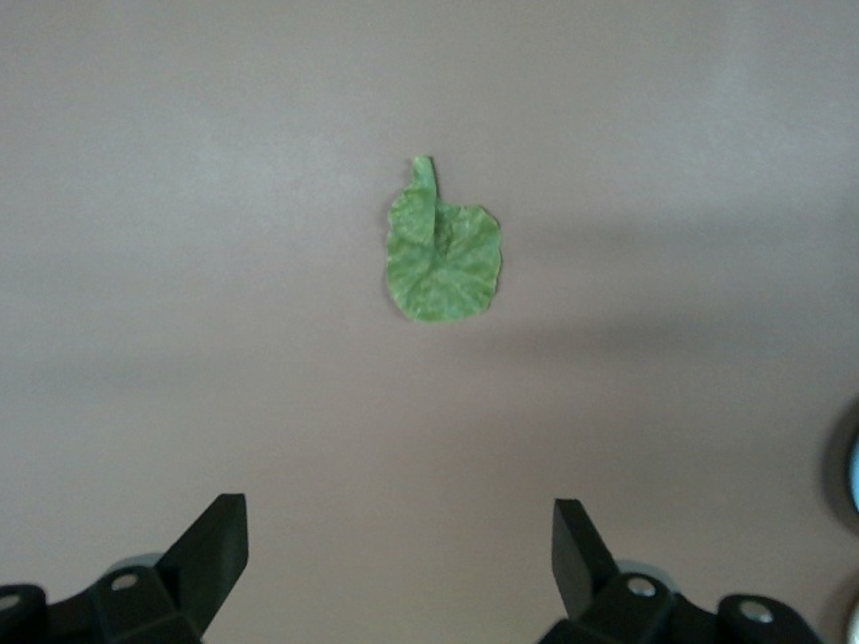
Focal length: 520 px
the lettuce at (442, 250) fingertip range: 13 inches.
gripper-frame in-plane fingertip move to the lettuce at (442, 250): Right by 1 inch and up by 4 inches.
